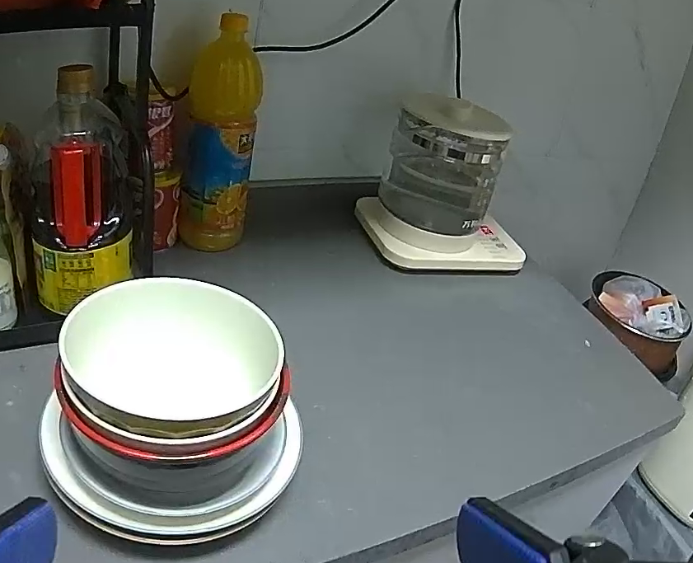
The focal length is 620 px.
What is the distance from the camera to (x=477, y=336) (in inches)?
27.58

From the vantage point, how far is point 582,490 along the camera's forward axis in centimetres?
63.6

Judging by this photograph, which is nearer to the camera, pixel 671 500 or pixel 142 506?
pixel 142 506

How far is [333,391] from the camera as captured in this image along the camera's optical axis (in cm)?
57.3

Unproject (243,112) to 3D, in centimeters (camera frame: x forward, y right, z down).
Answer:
(64.9, -10.7, -18.4)

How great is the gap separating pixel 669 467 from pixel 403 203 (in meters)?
0.59

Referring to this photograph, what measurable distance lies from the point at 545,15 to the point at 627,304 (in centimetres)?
56.1

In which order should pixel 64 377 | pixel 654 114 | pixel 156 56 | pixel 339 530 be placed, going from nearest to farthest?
pixel 64 377, pixel 339 530, pixel 156 56, pixel 654 114

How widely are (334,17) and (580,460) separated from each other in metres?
0.58

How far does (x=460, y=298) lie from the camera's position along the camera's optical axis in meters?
0.76

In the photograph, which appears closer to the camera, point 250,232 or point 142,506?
point 142,506

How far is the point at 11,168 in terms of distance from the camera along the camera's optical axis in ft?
1.67

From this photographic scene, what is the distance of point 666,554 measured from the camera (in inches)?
32.18

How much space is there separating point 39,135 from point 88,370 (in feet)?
0.74

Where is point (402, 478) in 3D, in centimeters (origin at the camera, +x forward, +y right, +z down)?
(50.2, 5.0, 16.4)

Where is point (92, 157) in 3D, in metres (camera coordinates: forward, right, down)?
(0.489, -0.211, -0.109)

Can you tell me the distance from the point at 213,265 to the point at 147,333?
0.28m

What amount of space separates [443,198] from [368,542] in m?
0.45

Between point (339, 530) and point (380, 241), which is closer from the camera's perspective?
point (339, 530)

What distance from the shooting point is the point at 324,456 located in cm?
50.3

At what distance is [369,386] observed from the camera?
1.937 ft

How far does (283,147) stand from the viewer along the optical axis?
0.80 m

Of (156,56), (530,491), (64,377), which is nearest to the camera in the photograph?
(64,377)
